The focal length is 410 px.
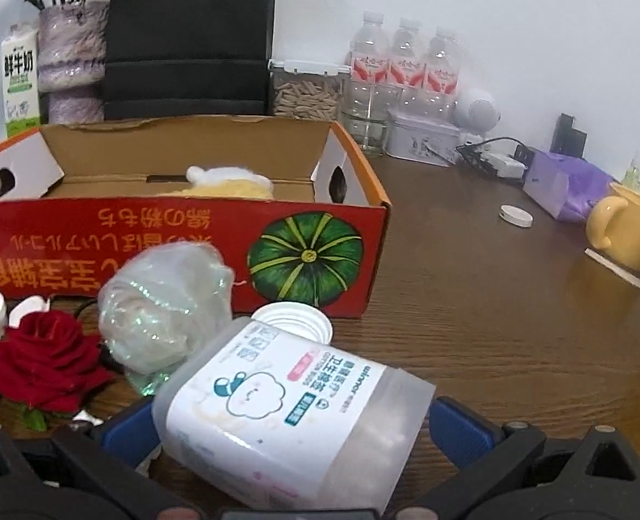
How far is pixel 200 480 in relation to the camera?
0.437 ft

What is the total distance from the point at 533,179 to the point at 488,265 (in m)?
0.288

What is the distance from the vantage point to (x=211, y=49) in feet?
1.723

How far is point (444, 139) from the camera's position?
584mm

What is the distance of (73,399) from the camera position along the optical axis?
138 mm

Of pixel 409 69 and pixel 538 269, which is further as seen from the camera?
pixel 409 69

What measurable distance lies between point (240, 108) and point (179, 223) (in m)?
0.431

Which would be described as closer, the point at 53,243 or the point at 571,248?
the point at 53,243

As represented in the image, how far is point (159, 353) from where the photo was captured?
14.8 centimetres

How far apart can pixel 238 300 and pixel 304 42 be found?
56.8 cm

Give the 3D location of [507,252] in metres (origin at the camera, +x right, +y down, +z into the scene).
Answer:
(0.177, -0.011, 0.355)

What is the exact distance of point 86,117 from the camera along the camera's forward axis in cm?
56.9

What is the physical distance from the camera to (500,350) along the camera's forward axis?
22.8cm

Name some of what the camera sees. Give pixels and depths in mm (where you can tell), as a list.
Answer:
- white printed label (293, 416)
- white ribbed lid (293, 320)
- long red-and-orange cardboard box (135, 241)
- pale plush toy (225, 181): 240 mm
- crumpled clear plastic bag (165, 312)

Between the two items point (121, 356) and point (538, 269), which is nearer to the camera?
point (121, 356)

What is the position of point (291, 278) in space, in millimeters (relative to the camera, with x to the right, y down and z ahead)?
(-15, 10, 216)

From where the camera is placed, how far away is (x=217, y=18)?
0.502 meters

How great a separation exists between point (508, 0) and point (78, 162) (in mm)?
742
